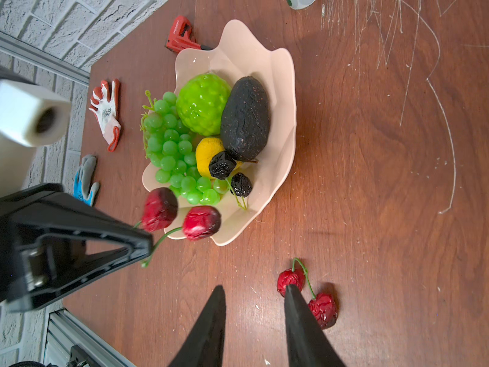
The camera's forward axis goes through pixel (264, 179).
1. With axes x right, y down, z forward, give the vector in mm that goes from the camera to the bumpy lime-green ball.
(-62, -95, 248)
2. What is the camera-relative position of the dark avocado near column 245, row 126, in mm, with the axes x right, y down, z forward?
(-11, -54, 226)
